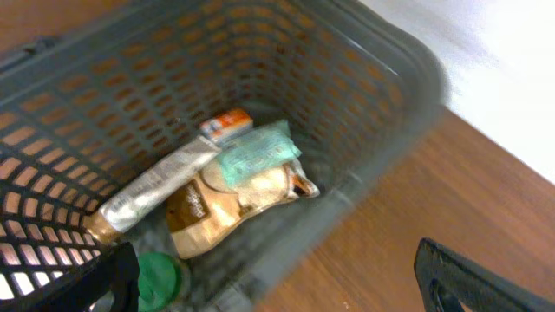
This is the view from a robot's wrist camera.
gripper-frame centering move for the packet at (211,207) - Left 10 cm / down 19 cm
